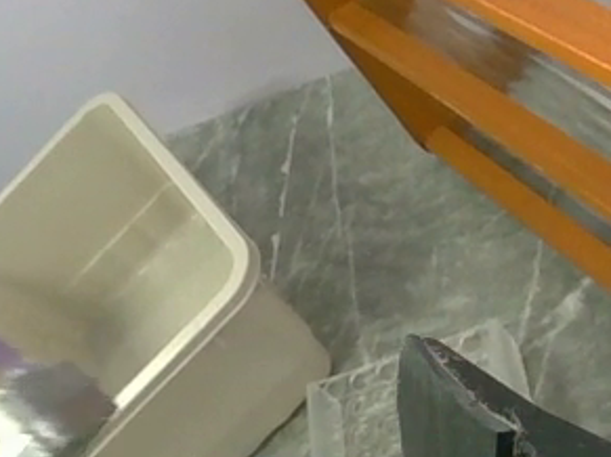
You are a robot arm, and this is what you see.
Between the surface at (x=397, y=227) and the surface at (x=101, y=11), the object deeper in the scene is the surface at (x=101, y=11).
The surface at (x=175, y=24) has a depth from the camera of 79.5cm.
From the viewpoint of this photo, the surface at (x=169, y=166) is 61.5cm away.
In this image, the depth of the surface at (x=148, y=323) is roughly 76.4cm.
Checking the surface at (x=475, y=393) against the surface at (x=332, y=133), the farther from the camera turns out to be the surface at (x=332, y=133).
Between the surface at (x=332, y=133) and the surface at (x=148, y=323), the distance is 22.4cm.
